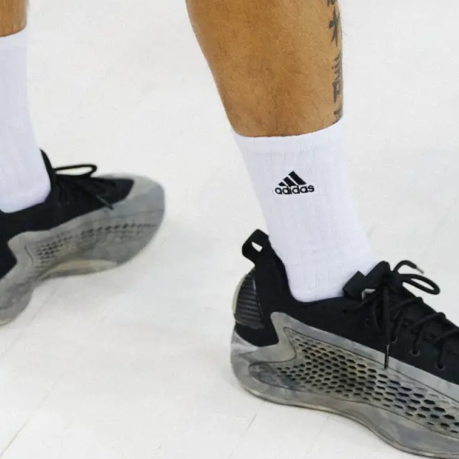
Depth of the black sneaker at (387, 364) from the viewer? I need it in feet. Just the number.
6.1
